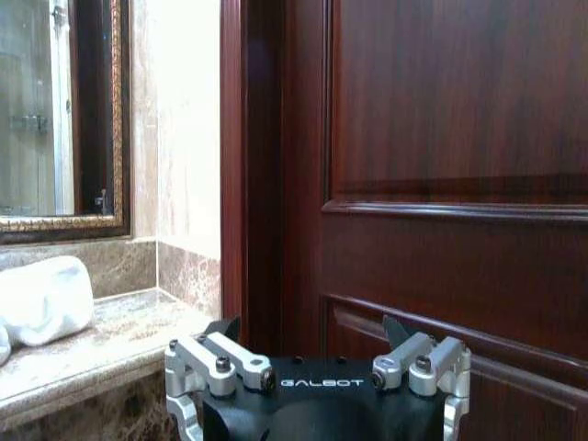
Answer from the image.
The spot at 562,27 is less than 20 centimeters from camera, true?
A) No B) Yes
A)
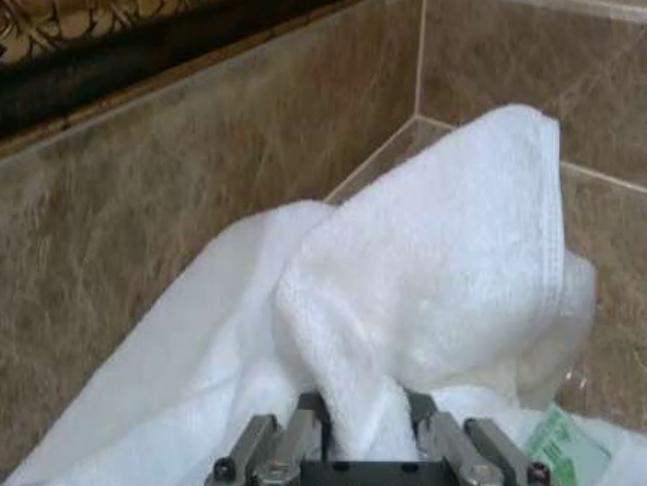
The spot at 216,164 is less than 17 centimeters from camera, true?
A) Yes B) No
B)
